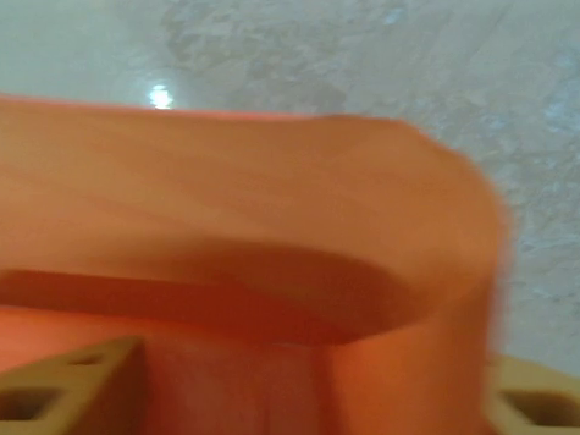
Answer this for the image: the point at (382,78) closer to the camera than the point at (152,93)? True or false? true
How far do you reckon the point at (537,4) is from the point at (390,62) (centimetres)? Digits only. 9.3
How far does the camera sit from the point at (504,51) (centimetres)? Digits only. 27.8
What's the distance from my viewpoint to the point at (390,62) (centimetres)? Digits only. 29.6
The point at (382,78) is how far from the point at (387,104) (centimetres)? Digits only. 1.9
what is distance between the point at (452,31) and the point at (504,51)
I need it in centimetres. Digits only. 3.5
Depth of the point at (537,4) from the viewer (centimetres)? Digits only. 28.3
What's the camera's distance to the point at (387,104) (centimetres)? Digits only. 28.6
